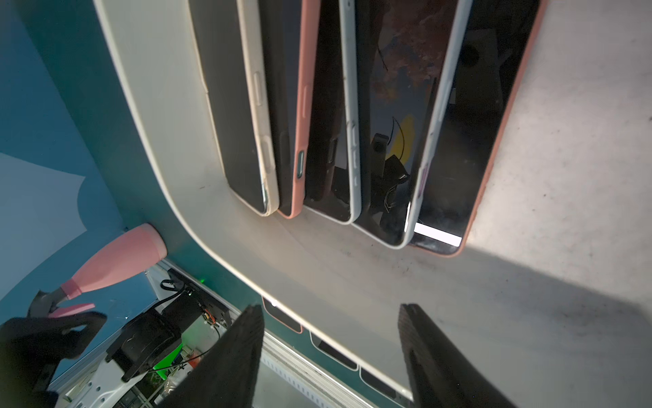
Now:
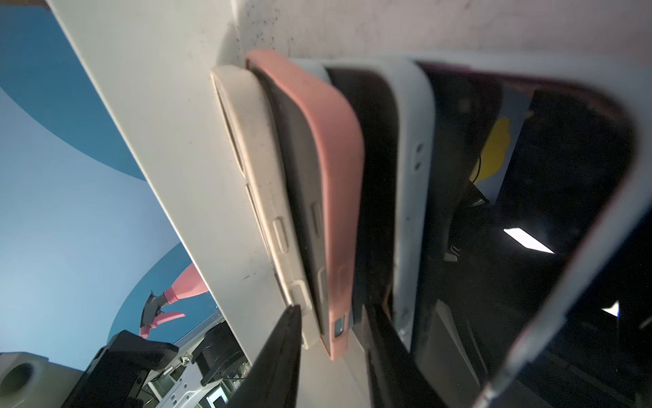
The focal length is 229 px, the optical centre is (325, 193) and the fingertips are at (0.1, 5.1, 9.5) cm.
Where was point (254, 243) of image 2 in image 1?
[210, 157]
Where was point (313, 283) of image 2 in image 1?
[276, 144]
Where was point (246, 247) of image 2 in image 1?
[202, 160]
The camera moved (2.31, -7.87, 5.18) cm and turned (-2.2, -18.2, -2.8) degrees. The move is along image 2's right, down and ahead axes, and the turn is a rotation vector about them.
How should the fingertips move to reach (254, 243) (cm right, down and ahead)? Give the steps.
Same point in image 1: (210, 157)
Lens distortion: small
With the camera's turn undone = (210, 157) rotated by (2.2, 18.2, 2.8) degrees = (292, 148)
Parallax in y = 148 - 243 = -95 px
Pixels from centre = 148 - 193 = -45 px
Depth = (focal length · move down - pixels from centre · move ahead) / parallax = (229 · (-7.87) - (-45) · 5.18) / (-95) = (-1802.23 - (-233.1)) / (-95) = -1569.13 / (-95) = 16.5 cm
Right of the camera ≈ -5.1 cm
Down from the camera ≈ 3.4 cm
Offset = (right, down, depth) - fingertips = (-5.1, 3.4, 16.5) - (0.1, 5.1, 9.5) = (-5.2, -1.7, 7.0) cm
If I closed now, would that point be between the fingertips? no
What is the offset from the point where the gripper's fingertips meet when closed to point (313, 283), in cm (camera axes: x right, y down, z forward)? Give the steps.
Same point in image 1: (276, 144)
Lens distortion: small
With the camera's turn undone = (276, 144) rotated by (2.2, 18.2, 2.8) degrees = (352, 135)
Parallax in y = 135 - 283 = -148 px
Pixels from centre = 135 - 193 = -58 px
Depth = (focal length · move down - pixels from centre · move ahead) / parallax = (229 · (-7.87) - (-58) · 5.18) / (-148) = (-1802.23 - (-300.44)) / (-148) = -1501.79 / (-148) = 10.1 cm
Right of the camera ≈ -0.6 cm
Down from the camera ≈ 3.7 cm
Offset = (right, down, depth) - fingertips = (-0.6, 3.7, 10.1) - (0.1, 5.1, 9.5) = (-0.7, -1.4, 0.6) cm
If I closed now, would that point be between the fingertips? maybe
